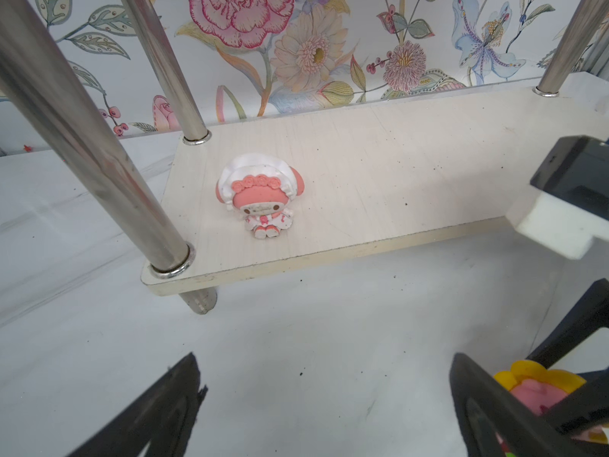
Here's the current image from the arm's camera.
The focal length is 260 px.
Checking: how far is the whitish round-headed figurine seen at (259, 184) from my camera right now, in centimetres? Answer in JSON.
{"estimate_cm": 16.5}
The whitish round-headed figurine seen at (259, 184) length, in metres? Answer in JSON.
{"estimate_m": 0.063}
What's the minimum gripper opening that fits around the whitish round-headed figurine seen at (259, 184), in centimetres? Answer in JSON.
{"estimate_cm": 4.4}
